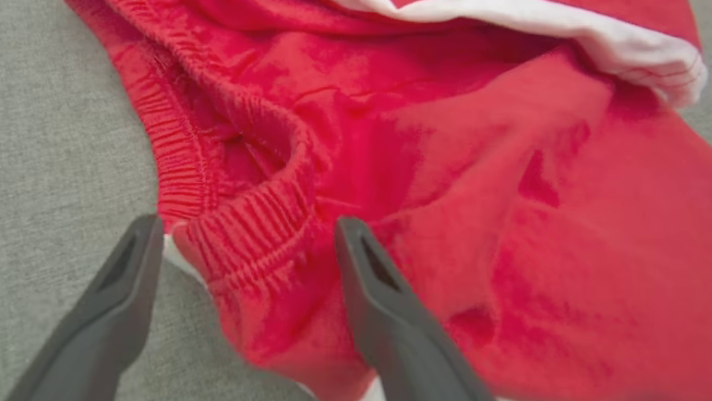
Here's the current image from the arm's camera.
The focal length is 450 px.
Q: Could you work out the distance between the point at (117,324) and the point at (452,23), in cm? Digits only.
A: 16.7
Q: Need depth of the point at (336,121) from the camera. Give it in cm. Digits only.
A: 16.3
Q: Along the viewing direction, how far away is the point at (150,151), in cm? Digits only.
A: 15.5
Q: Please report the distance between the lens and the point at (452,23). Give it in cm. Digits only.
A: 18.7
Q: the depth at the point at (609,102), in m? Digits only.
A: 0.184
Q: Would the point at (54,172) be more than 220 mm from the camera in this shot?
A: No
